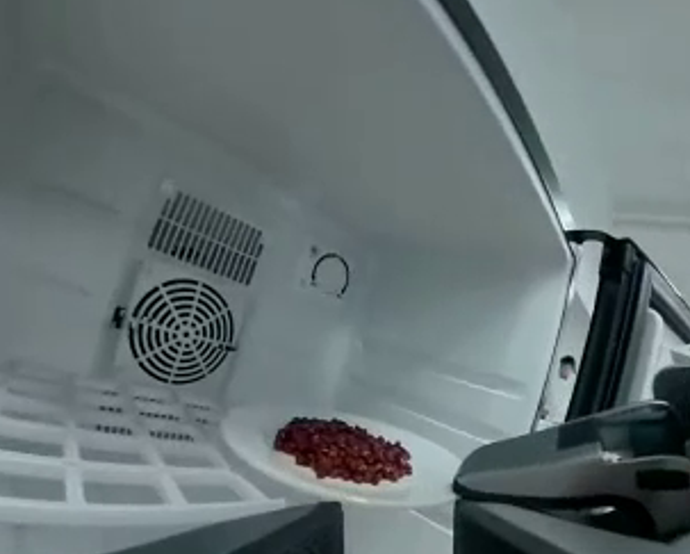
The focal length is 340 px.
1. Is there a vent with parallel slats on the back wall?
Yes, there is a slatted vent on the back wall.
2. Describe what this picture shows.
A gripper is at the edge of an open, white-walled compartment that looks like the inside of a fridge, with a plate of small dark red pieces and a white grid-like rack inside.
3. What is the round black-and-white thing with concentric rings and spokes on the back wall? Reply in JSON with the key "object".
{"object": "fan grille"}
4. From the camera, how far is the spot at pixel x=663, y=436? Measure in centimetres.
9.3 cm.
